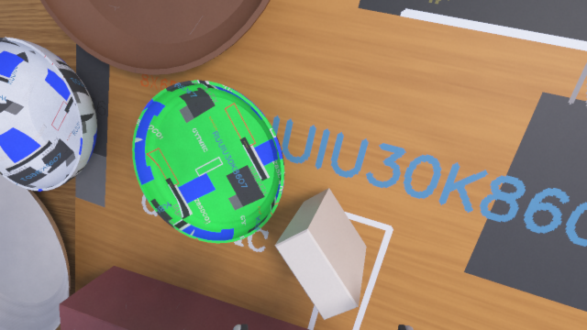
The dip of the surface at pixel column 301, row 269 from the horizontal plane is 0 deg.
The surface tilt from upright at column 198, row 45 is 56 deg.
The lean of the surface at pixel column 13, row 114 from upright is 48 deg.
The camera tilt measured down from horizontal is 69 deg.
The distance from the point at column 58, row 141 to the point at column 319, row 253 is 21.7 centimetres.
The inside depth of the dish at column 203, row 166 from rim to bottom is 1.2 centimetres.
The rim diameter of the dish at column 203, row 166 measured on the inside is 10.1 centimetres.
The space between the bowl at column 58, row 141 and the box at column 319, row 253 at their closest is 13.8 centimetres.
